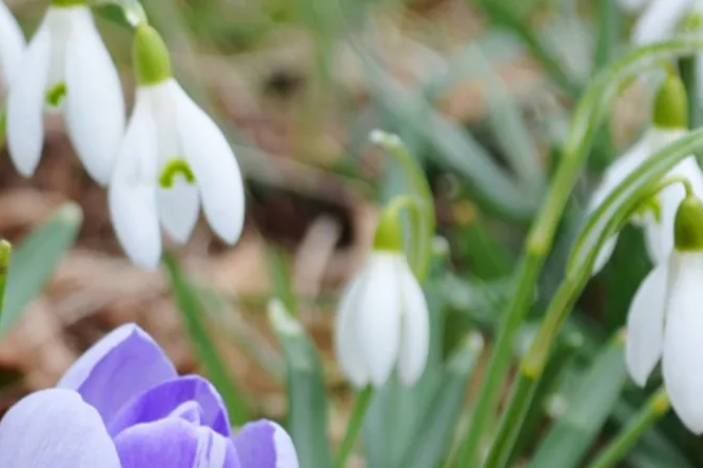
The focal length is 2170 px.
Width-wise, the snowdrop bud near <382, 313> comes in at 1.3 centimeters.
Physically, the snowdrop bud near <382, 313> is about 2.6 centimeters in length.
Depth comparison of the snowdrop bud near <382, 313> and the white snowdrop flower near <695, 326>: the farther is the snowdrop bud.
